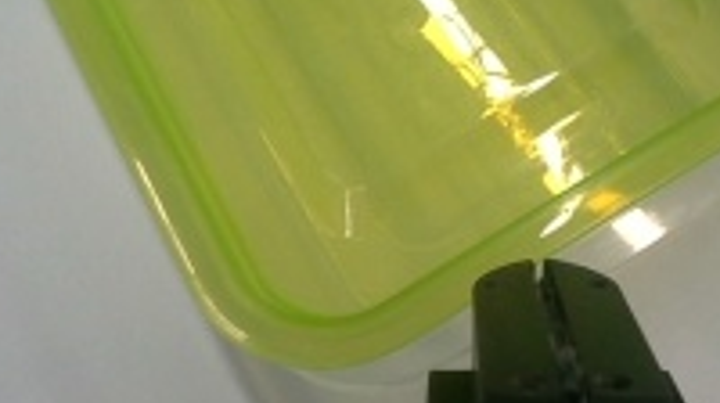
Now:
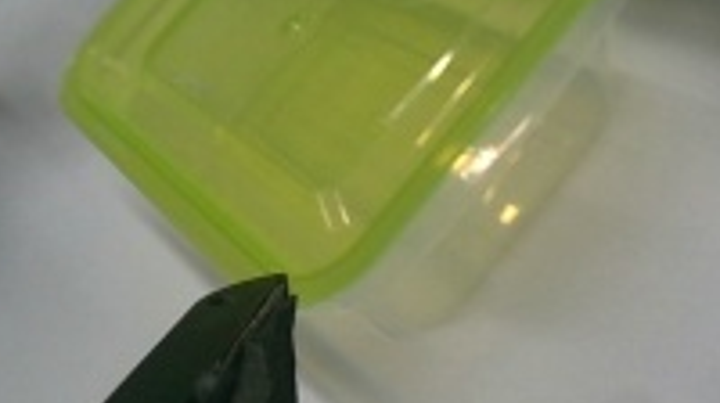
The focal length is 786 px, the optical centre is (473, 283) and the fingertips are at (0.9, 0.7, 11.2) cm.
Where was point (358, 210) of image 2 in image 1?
[399, 232]
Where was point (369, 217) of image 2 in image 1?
[416, 260]
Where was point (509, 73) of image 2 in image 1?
[675, 142]
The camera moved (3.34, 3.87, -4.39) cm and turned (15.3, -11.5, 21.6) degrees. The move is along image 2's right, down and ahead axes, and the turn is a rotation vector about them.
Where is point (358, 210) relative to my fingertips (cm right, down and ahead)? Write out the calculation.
In image 1: (399, 232)
Lens distortion: small
Without the rotation = (399, 232) rotated by (-15.3, 11.5, -21.6) degrees = (581, 442)
Shift in y = 442 − 210 = 232 px
Pixels from centre = 442 − 283 = 159 px
Depth = (focal length × move down − pixels from centre × move ahead) ÷ shift = (786 × 3.87 − 159 × (-4.39)) ÷ 232 = (3041.82 − (-698.01)) ÷ 232 = 3739.83 ÷ 232 = 16.1 cm
Right of the camera = (x − centre x) × depth ÷ focal length = (358 − 473) × 16.1 ÷ 786 = -2.4 cm
Down from the camera = (y − centre y) × depth ÷ focal length = (210 − 283) × 16.1 ÷ 786 = -1.5 cm
From the fingertips = (right, down, depth) − fingertips = (-2.4, -1.5, 16.1) − (0.9, 0.7, 11.2) = (-3.3, -2.2, 4.9) cm
Between the fingers? no
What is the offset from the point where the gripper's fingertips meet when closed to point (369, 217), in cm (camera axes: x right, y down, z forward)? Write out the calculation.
In image 1: (416, 260)
Lens distortion: small
Without the rotation = (416, 260) rotated by (-15.3, 11.5, -21.6) degrees = (608, 463)
Shift in y = 463 − 217 = 246 px
Pixels from centre = 463 − 283 = 180 px
Depth = (focal length × move down − pixels from centre × move ahead) ÷ shift = (786 × 3.87 − 180 × (-4.39)) ÷ 246 = (3041.82 − (-790.2)) ÷ 246 = 3832.02 ÷ 246 = 15.6 cm
Right of the camera = (x − centre x) × depth ÷ focal length = (369 − 473) × 15.6 ÷ 786 = -2.1 cm
Down from the camera = (y − centre y) × depth ÷ focal length = (217 − 283) × 15.6 ÷ 786 = -1.3 cm
From the fingertips = (right, down, depth) − fingertips = (-2.1, -1.3, 15.6) − (0.9, 0.7, 11.2) = (-3.0, -2.0, 4.4) cm
Between the fingers? no
